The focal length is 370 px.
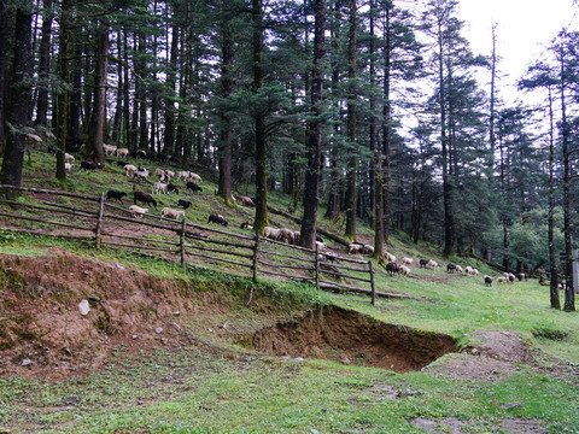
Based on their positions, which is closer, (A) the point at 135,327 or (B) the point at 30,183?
(A) the point at 135,327

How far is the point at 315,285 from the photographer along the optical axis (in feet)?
37.9

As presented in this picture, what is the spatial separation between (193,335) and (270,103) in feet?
24.8

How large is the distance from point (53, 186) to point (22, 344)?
9.26 m

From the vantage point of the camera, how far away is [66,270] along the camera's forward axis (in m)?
7.05

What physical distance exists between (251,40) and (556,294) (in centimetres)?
1783

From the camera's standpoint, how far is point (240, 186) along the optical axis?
101 feet

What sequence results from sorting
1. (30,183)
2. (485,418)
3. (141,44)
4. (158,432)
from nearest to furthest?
(158,432) < (485,418) < (30,183) < (141,44)

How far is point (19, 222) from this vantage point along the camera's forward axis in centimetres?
886

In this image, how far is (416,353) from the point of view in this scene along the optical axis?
31.8ft

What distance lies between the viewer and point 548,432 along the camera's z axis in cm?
453

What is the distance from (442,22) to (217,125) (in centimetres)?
2633

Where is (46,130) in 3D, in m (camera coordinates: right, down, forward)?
(-6.40, -2.27, 9.66)

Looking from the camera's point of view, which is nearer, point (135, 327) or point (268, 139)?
point (135, 327)

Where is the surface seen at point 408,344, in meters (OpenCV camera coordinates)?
(3.20, 3.42, 9.89)

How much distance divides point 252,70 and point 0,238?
10726mm

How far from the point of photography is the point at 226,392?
540 cm

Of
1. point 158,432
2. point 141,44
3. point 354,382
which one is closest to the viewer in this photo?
point 158,432

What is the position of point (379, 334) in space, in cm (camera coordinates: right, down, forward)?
(250, 327, 1023)

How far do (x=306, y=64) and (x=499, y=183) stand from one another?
109 ft

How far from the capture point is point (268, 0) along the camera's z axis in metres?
15.0

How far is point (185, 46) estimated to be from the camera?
87.9 feet

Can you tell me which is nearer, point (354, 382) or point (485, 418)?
point (485, 418)
